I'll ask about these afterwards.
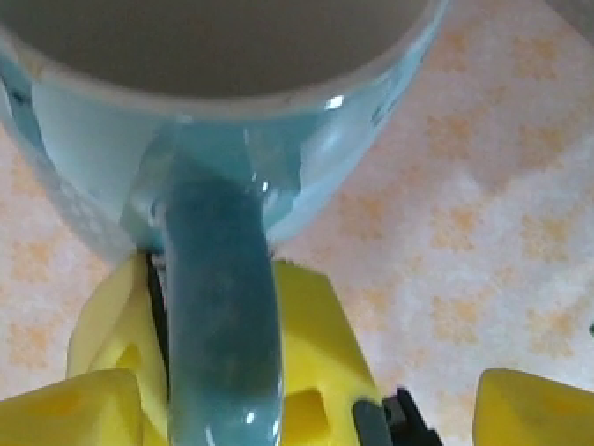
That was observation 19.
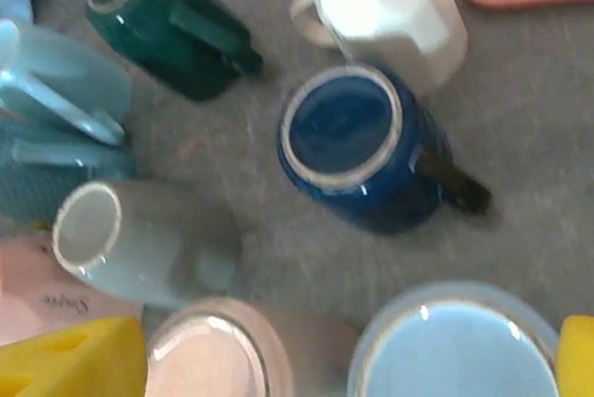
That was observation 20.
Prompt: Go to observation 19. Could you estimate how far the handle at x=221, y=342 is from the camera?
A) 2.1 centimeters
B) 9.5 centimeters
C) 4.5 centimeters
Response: B) 9.5 centimeters

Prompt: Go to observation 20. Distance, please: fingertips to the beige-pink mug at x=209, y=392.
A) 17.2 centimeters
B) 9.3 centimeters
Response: A) 17.2 centimeters

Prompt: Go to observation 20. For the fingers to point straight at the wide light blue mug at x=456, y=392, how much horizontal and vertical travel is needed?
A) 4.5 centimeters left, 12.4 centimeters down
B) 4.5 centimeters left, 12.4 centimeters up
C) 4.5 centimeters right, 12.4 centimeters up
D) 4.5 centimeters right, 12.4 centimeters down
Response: D) 4.5 centimeters right, 12.4 centimeters down

